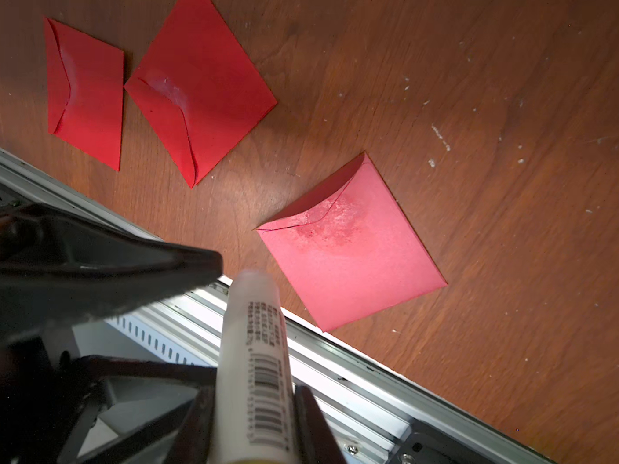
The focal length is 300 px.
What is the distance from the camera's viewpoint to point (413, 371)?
261mm

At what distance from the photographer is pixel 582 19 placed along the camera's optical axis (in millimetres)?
175

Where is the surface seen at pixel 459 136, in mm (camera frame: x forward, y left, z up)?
(202, -89, 55)

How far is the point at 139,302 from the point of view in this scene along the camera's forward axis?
85 mm

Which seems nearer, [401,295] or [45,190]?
[401,295]

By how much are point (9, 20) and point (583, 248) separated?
0.506 m

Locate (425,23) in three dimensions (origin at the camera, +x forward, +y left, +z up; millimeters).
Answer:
(188, -65, 113)

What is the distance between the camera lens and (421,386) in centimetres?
26.2

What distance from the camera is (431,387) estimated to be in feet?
0.858

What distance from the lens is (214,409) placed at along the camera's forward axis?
76 millimetres

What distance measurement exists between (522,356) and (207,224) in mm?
261

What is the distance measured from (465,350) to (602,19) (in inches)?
7.67

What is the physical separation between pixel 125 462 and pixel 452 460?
28.7cm

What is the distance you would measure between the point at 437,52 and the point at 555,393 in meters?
0.229

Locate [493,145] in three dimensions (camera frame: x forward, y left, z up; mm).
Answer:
(200, -107, 48)

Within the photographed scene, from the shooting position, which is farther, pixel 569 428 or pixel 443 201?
pixel 569 428

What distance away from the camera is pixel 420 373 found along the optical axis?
0.853 feet

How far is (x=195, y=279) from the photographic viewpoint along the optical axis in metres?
0.093

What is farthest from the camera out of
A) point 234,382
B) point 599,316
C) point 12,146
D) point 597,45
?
point 12,146

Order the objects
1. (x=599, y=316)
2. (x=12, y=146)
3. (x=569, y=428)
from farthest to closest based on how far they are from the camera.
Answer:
(x=12, y=146)
(x=569, y=428)
(x=599, y=316)

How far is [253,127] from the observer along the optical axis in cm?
22.9

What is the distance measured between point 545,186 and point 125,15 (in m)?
0.322

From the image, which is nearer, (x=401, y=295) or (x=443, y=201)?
(x=443, y=201)
